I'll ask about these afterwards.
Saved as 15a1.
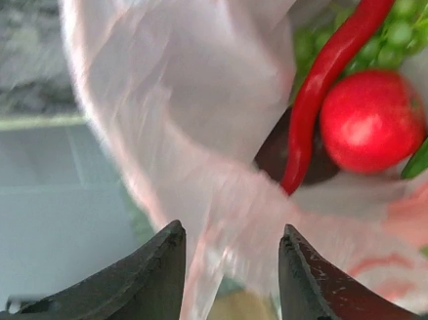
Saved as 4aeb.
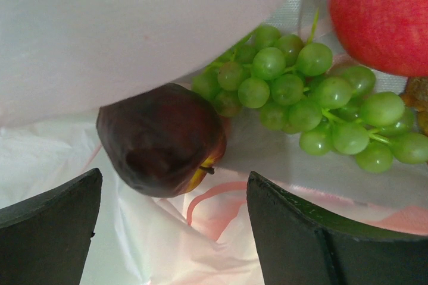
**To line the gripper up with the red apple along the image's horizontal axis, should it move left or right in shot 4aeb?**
Right.

